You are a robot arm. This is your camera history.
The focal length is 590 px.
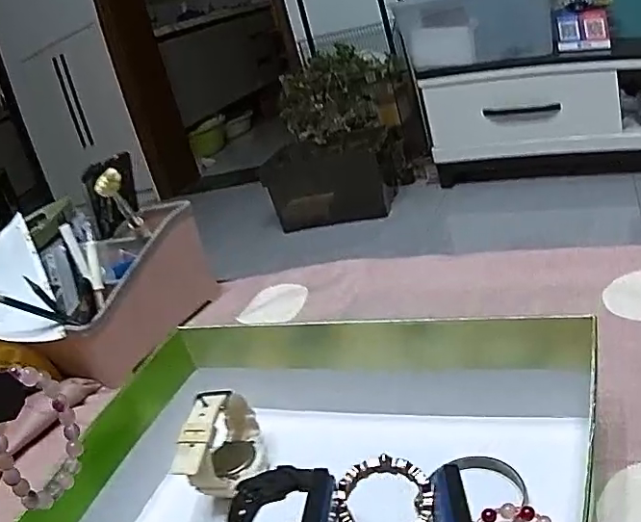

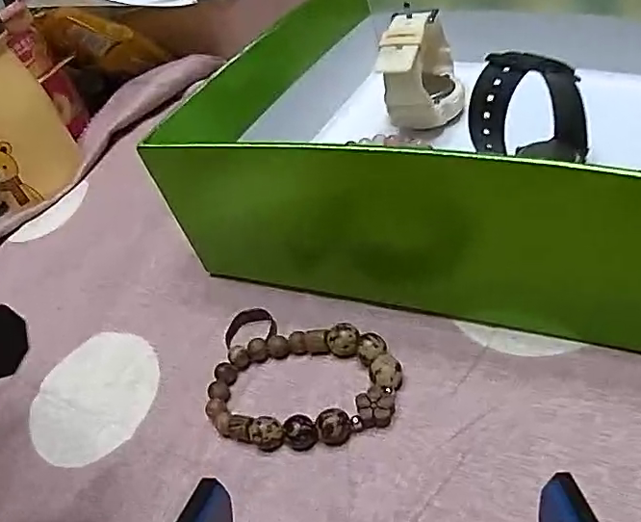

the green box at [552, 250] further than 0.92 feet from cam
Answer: No
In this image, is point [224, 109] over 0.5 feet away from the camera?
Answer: Yes
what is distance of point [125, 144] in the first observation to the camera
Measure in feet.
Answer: About 9.0 feet
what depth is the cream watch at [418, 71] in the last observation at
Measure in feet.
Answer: About 0.9 feet
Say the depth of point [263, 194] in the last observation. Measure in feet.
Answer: About 0.7 feet
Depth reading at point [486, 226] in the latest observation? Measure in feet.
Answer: About 0.6 feet
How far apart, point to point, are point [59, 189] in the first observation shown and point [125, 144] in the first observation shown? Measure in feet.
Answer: About 2.1 feet
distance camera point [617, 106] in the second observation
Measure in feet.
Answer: About 0.9 feet
